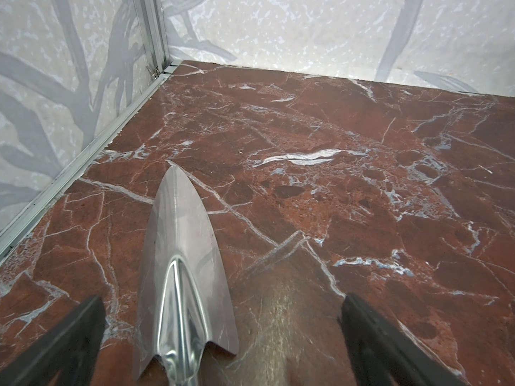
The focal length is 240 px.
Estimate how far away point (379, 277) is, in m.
0.173
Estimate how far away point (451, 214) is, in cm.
20.6
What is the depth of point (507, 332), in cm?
15.0
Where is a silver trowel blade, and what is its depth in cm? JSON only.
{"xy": [183, 255], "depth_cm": 16.4}
